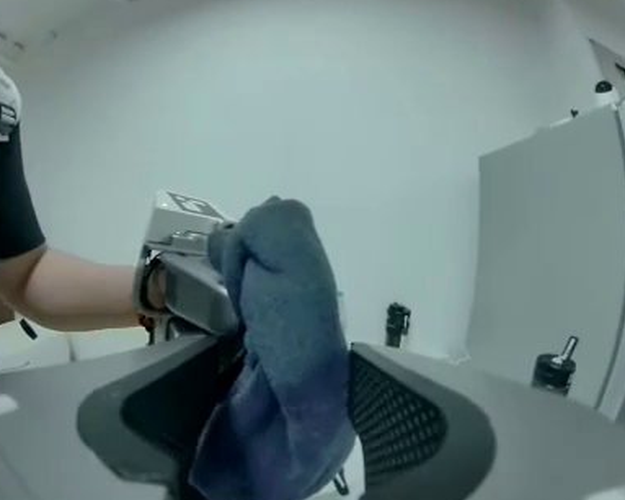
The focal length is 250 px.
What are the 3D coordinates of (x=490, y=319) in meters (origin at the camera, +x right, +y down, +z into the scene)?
(0.560, 0.228, 0.696)

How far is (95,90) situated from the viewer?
3.197 ft

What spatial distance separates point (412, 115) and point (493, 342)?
850 millimetres

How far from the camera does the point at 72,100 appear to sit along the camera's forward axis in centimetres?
99.5

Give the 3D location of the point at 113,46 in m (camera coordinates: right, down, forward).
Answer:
(-1.250, -1.270, 0.949)

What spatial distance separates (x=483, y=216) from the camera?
29.49 inches

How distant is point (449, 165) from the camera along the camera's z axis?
0.864 m

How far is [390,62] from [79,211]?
175.8cm

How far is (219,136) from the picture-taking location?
3.056 feet

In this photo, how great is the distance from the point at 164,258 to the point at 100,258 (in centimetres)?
130.5

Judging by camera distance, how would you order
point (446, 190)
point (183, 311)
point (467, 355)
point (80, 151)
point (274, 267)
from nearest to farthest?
1. point (274, 267)
2. point (183, 311)
3. point (467, 355)
4. point (446, 190)
5. point (80, 151)

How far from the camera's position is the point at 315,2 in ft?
2.796

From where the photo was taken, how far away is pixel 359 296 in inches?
36.36

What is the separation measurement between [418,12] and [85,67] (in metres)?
2.054

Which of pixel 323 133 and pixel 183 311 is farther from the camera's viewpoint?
pixel 323 133

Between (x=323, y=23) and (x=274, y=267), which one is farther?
(x=323, y=23)

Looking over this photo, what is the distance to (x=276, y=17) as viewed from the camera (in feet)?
2.863
